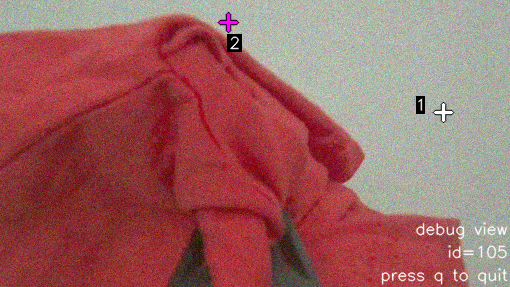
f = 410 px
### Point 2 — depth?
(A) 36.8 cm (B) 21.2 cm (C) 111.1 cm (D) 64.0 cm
A

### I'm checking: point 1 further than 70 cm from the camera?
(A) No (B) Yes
A

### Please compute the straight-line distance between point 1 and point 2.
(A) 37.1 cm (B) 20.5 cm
B

